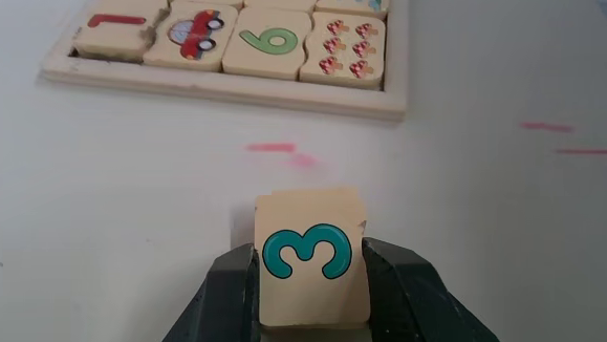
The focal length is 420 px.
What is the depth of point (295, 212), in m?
0.10
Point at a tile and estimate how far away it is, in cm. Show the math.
Pixel: (193, 36)
Edges: (158, 32), (229, 39)
Size in pixels = √((229 - 158)² + (39 - 32)²) = 71 px
Real size ≈ 2.6 cm
Distance = focal length × real size / size in pixels = 420 × 2.6 / 71 = 15.4 cm
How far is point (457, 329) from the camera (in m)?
0.07
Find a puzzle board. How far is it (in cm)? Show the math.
Pixel: (294, 34)
Edges: (61, 36), (407, 40)
Size in pixels = √((407 - 61)² + (40 - 36)²) = 346 px
Real size ≈ 12.8 cm
Distance = focal length × real size / size in pixels = 420 × 12.8 / 346 = 15.5 cm
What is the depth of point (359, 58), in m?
0.14
